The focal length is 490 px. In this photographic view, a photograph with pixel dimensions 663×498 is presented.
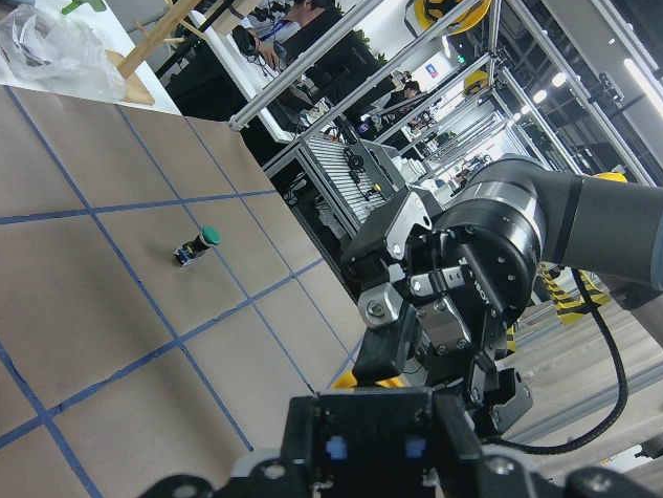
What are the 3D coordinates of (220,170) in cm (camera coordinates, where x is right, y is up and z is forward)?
(-27.1, 19.2, 118.9)

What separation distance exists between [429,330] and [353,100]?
5.950ft

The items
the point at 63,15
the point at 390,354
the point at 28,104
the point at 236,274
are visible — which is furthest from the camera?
the point at 63,15

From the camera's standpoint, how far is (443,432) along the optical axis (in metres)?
0.13

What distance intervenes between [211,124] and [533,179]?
1073 millimetres

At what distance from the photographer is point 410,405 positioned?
0.14 metres

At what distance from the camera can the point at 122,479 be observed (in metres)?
0.54

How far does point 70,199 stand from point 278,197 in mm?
711

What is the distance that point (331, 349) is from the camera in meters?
1.11

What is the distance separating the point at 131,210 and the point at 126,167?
106 millimetres

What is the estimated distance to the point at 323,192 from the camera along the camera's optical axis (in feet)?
6.65

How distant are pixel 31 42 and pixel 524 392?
1063mm

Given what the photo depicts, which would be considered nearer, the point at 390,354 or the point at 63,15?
the point at 390,354

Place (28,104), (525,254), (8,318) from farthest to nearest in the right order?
(28,104) → (8,318) → (525,254)

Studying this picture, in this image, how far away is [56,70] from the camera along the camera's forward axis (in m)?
0.93

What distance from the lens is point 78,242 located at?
2.239ft

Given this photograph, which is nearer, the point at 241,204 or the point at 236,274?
the point at 236,274

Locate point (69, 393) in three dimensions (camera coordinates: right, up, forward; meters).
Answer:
(-0.293, -0.162, 0.543)

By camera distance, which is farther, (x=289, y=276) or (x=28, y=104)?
(x=289, y=276)

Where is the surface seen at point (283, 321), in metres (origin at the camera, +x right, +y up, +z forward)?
(-0.101, -0.151, 1.017)

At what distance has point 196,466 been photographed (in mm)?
627

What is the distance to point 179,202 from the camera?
95.5 cm

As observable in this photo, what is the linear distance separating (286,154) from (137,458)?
162.9 centimetres
